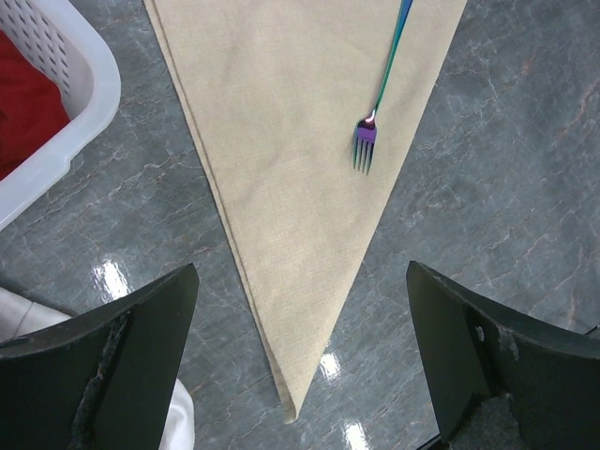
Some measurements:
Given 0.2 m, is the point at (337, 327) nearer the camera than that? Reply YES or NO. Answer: NO
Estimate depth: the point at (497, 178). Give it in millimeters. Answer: It's about 440 mm away.
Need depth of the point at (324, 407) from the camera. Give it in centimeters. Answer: It's roughly 36.9 cm from the lens.
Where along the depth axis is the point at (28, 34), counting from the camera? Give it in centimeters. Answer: Estimated at 22.9 cm.
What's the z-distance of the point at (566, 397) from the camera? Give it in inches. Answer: It's about 2.3 in away.
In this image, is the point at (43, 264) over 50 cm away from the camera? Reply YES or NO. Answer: NO
